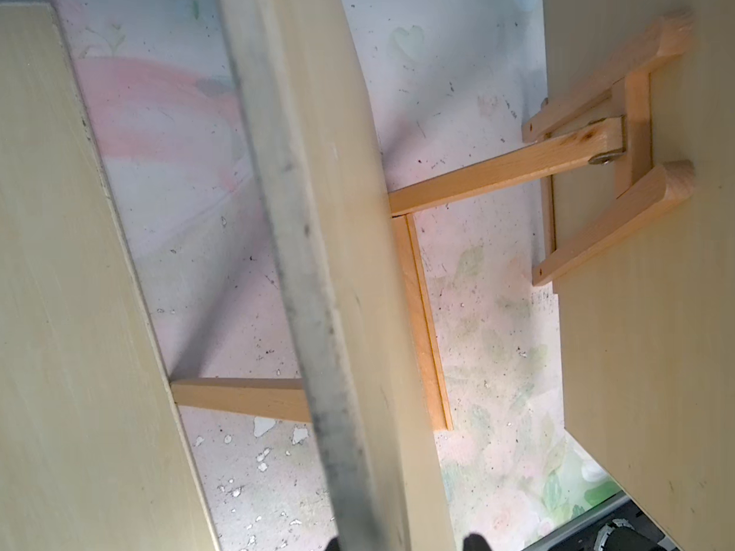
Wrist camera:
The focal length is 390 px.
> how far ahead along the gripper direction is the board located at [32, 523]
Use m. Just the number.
0.142
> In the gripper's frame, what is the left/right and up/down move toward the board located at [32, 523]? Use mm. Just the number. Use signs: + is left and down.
[287, 180]
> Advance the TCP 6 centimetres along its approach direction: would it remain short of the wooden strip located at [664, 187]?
yes
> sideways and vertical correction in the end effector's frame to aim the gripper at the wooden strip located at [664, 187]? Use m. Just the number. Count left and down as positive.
[-0.130, -0.053]
